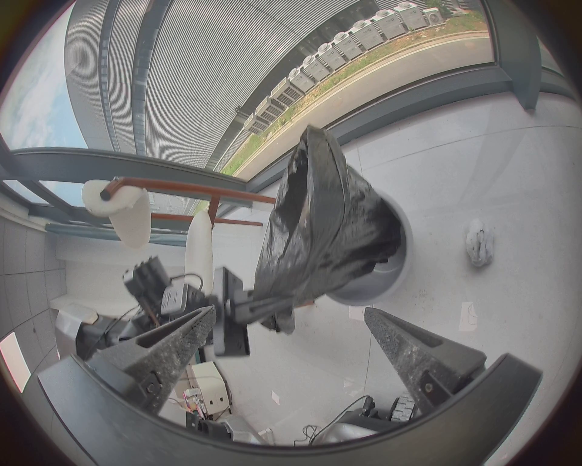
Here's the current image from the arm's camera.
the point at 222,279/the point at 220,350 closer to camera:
The point at 220,350
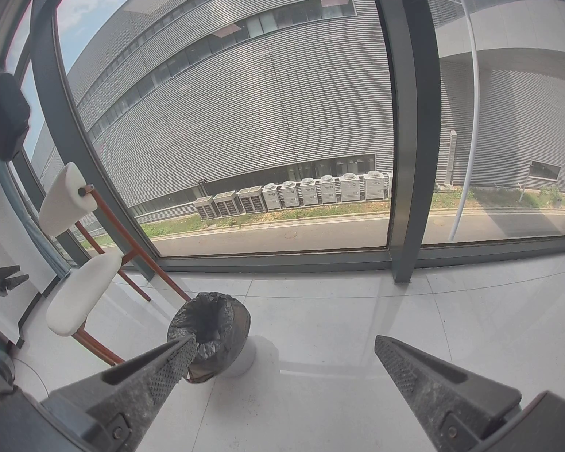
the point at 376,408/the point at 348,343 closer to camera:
The point at 376,408
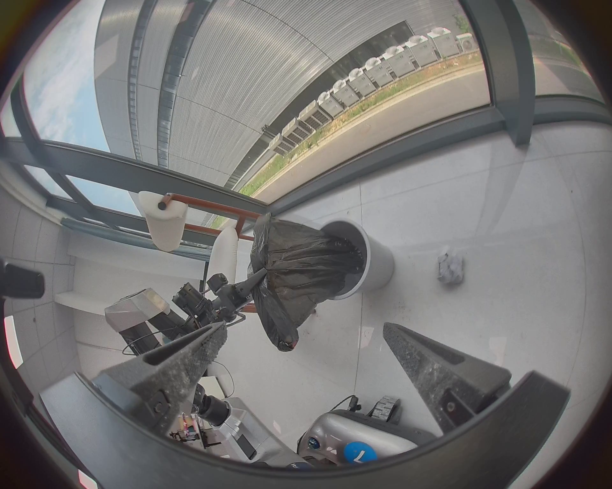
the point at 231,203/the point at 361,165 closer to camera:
The point at 361,165
